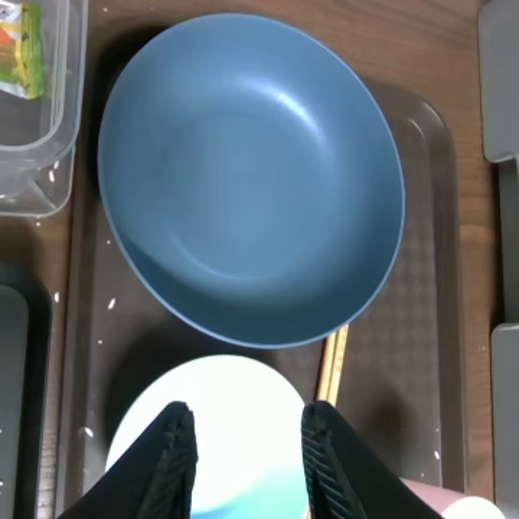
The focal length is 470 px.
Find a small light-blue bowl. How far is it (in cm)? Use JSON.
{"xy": [251, 182], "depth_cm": 32.4}
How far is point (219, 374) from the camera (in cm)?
26.8
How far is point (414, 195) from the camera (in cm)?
39.0
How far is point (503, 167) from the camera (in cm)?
42.4
